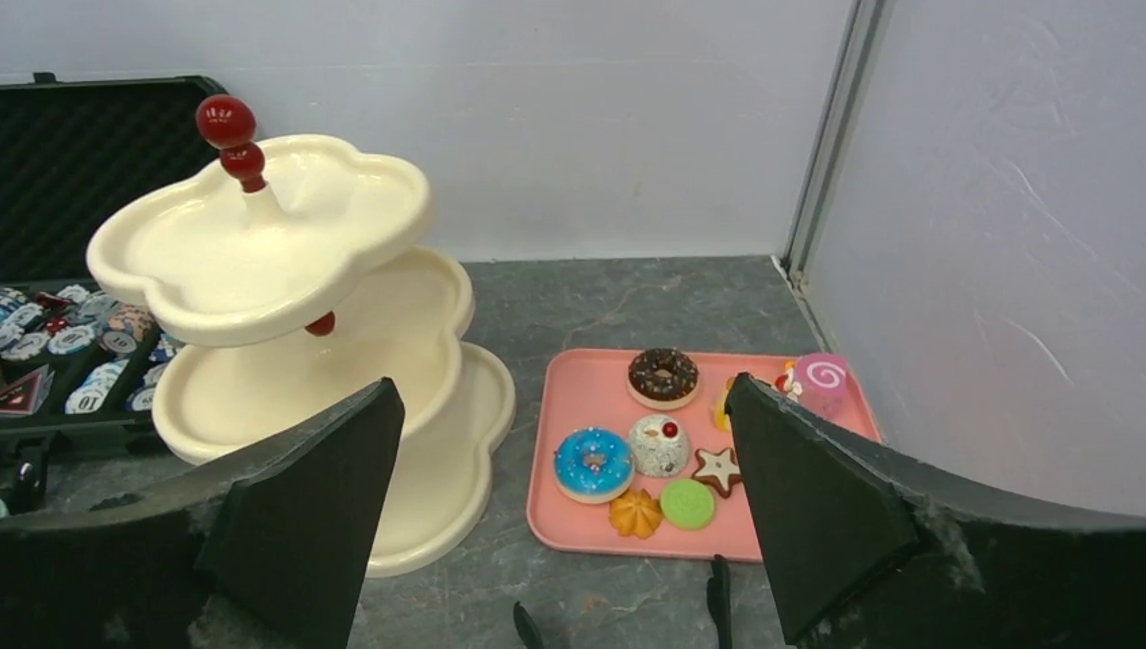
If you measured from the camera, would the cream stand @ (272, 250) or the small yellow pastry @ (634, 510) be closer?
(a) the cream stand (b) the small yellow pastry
(a)
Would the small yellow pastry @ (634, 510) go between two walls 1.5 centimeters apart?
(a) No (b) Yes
(a)
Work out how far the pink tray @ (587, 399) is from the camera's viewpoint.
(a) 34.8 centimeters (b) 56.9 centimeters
(b)
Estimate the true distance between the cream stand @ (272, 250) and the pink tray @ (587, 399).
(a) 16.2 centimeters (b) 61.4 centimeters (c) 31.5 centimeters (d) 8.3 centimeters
(c)
